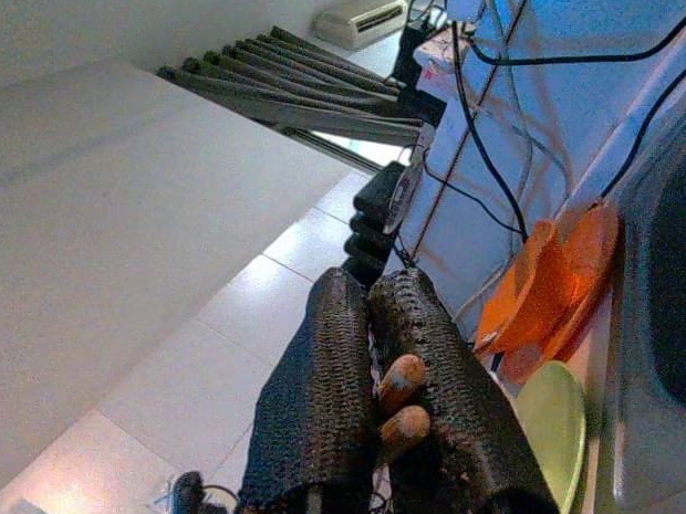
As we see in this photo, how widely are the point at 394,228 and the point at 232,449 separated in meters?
0.575

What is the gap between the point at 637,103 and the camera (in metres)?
0.481

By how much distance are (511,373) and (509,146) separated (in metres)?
0.286

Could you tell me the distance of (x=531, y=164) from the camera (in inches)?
22.83

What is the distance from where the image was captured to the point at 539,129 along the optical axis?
552 mm

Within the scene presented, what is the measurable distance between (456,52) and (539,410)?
16.47 inches

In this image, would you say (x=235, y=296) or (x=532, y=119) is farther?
(x=235, y=296)

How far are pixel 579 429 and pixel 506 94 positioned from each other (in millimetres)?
406

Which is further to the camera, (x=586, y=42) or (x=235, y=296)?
(x=235, y=296)

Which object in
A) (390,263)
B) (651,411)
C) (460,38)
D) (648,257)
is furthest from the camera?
(390,263)

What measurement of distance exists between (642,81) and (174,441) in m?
0.969

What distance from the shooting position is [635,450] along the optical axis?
0.790ft

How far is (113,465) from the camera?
84.5 centimetres

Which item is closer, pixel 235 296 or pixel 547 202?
pixel 547 202

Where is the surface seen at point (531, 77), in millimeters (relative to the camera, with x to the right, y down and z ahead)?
(225, -214, 519)

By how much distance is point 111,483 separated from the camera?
82.9 centimetres

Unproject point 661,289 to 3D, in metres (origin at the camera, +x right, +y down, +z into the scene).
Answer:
(0.248, 0.025, 0.341)

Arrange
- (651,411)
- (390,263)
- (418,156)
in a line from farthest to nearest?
(390,263) → (418,156) → (651,411)

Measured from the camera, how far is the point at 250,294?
1117 millimetres

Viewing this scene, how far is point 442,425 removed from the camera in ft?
0.198

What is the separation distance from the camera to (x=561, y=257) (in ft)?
1.521

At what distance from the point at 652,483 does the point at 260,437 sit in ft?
0.784

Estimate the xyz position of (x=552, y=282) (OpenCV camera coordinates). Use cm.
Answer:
(21.7, 2.6, 45.3)
